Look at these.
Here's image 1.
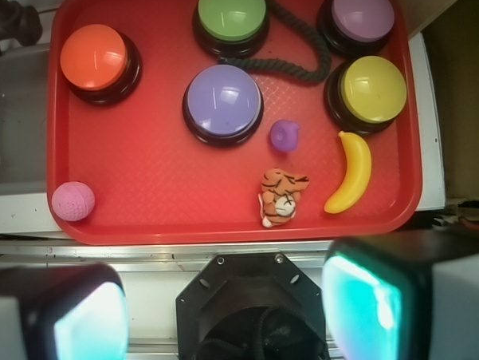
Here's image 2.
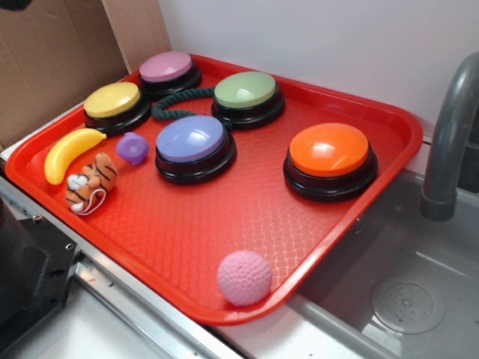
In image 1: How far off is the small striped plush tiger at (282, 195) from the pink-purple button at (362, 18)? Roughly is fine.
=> roughly 207 millimetres
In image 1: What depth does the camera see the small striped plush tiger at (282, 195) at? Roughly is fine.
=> roughly 266 millimetres
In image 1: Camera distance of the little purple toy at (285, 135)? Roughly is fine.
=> roughly 267 millimetres
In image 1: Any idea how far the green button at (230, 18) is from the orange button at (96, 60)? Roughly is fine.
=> roughly 145 millimetres
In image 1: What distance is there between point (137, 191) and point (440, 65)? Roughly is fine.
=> roughly 395 millimetres
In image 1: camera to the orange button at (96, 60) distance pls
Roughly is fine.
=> roughly 258 millimetres
